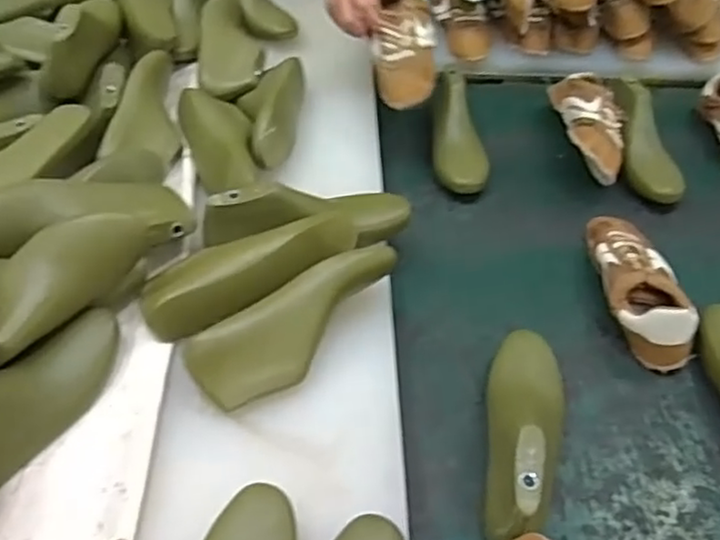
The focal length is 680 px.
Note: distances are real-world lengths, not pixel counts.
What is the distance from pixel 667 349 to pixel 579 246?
0.18 metres

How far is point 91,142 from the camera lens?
82.8 centimetres

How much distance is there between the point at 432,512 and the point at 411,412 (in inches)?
3.90

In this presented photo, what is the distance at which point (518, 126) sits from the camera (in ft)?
3.60

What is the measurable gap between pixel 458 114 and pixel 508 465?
1.792 feet

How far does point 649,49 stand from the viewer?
3.771ft

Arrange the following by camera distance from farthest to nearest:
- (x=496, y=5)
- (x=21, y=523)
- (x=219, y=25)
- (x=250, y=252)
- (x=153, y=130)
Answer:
1. (x=496, y=5)
2. (x=219, y=25)
3. (x=153, y=130)
4. (x=250, y=252)
5. (x=21, y=523)

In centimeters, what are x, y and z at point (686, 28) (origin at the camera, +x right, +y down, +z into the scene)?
(53.1, -39.2, 110.8)

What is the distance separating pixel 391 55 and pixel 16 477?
674 mm

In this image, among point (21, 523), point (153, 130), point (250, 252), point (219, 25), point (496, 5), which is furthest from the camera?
point (496, 5)

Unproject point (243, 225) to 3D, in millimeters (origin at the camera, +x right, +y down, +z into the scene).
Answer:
(-127, -48, 743)

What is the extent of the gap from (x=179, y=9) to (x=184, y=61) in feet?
0.35

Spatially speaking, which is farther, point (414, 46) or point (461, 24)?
point (461, 24)

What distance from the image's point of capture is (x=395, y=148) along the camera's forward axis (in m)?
0.98

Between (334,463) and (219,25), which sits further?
(219,25)

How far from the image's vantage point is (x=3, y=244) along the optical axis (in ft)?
2.21

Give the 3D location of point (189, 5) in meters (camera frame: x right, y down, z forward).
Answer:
(-0.272, -0.421, 1.087)

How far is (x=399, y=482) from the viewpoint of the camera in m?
0.62

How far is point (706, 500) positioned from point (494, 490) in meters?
0.22

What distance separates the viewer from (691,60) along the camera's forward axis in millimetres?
1131

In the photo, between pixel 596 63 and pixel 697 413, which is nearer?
pixel 697 413

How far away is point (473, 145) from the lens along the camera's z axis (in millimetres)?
969

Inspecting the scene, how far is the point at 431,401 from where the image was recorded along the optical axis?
714 millimetres
